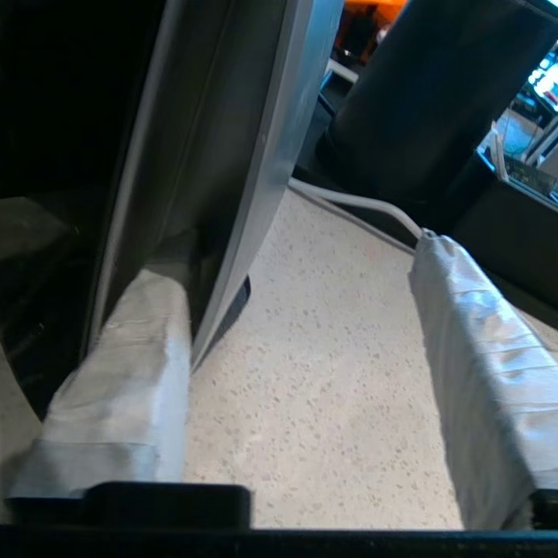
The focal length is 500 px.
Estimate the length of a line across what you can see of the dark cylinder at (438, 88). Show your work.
Actual span ≈ 11.5 cm
Endpoints: (381, 45), (489, 126)
Apparent span = √((489 − 381)² + (126 − 45)²) = 135 px
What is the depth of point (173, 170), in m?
0.124
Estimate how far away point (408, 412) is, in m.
0.337
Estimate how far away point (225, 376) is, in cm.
30.3
